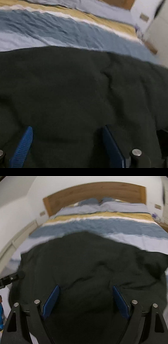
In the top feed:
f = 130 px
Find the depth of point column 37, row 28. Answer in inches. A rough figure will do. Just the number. 21
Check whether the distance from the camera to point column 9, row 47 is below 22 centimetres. no
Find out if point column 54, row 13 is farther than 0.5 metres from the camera yes
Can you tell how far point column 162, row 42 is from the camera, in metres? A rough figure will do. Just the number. 1.36
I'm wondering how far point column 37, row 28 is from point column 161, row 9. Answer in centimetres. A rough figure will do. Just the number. 167
